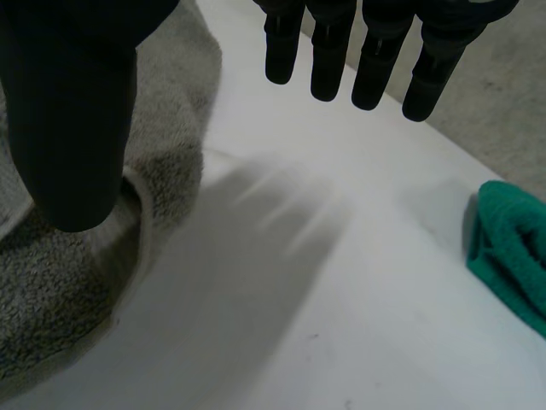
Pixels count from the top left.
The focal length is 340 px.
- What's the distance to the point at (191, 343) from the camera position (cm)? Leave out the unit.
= 14.2
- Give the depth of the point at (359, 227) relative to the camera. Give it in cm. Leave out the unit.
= 26.4
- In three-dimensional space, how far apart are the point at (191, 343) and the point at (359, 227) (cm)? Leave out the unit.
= 16.4
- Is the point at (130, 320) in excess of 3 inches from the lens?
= yes
